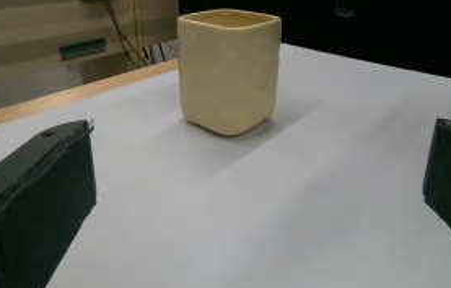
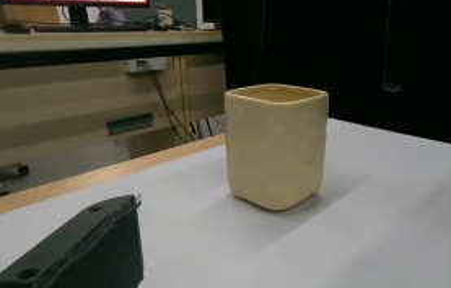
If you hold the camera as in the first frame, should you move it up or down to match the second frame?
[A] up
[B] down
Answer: [A]
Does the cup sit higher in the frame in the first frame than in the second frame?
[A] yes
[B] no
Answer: [A]
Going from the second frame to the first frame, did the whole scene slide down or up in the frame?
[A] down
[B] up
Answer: [B]
